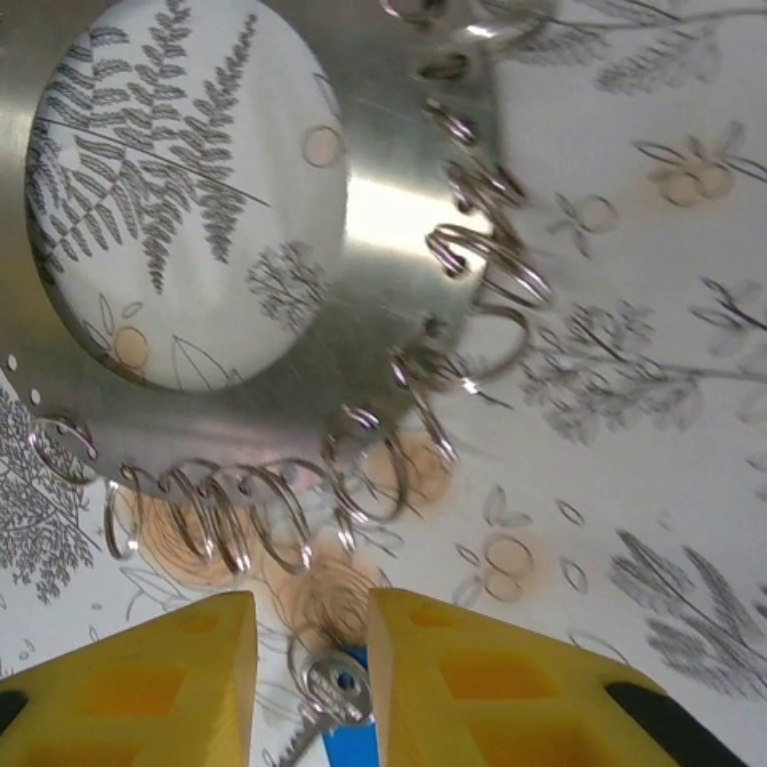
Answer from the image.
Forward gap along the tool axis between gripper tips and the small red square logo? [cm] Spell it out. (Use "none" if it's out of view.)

none

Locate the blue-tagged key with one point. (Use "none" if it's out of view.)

<341, 703>

